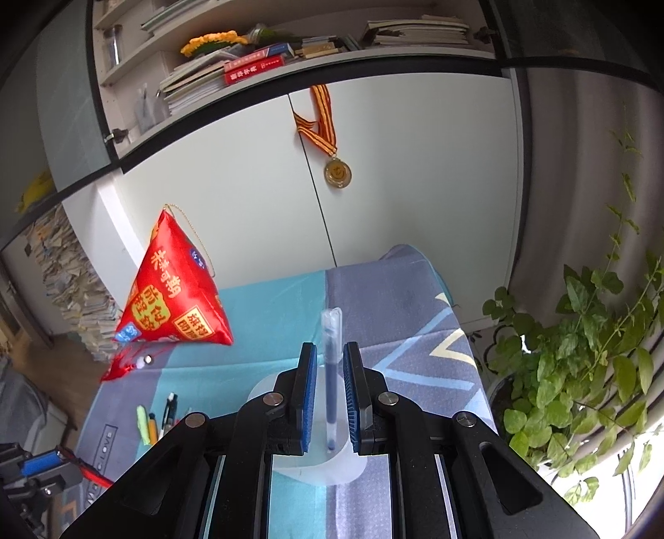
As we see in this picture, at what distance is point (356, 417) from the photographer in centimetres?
7.4

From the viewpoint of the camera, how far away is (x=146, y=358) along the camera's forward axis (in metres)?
0.324

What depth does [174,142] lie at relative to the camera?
0.455 m

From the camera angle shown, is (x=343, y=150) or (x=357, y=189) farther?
(x=357, y=189)

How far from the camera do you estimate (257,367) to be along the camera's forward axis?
28.7cm

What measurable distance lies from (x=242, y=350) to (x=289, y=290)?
0.124 m

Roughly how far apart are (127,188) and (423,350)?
2.538 ft

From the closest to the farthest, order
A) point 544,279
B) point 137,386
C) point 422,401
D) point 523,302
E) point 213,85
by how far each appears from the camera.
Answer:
point 422,401 < point 137,386 < point 213,85 < point 544,279 < point 523,302

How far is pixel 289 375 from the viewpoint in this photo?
0.095m

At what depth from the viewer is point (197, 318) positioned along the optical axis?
1.008 feet

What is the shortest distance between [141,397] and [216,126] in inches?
21.10

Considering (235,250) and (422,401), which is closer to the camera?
(422,401)

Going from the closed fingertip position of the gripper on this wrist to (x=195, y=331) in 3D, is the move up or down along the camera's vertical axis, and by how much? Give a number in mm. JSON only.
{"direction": "down", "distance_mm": 28}

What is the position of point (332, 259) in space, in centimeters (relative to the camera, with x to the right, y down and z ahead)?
(0.7, -6.1, 64.5)

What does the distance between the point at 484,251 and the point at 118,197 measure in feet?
3.432

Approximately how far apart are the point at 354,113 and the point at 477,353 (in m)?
0.810

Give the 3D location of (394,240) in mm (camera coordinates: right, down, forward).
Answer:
(161, -106, 611)

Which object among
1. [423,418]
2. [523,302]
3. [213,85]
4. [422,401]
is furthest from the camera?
[523,302]

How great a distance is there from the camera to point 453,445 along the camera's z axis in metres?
0.061

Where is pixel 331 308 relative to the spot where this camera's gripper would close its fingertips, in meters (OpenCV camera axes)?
(0.002, -0.003, 0.217)

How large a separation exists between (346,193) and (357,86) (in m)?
0.244

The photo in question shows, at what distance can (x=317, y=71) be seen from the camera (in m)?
0.390

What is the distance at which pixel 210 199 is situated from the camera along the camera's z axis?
1.775ft

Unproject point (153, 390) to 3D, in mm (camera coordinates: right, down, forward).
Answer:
(-257, 156, 285)

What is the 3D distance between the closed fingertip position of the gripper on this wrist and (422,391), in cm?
14.3

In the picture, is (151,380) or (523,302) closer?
(151,380)

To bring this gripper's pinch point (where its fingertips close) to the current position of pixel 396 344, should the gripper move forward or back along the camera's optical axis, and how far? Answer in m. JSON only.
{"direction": "forward", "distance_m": 0.140}
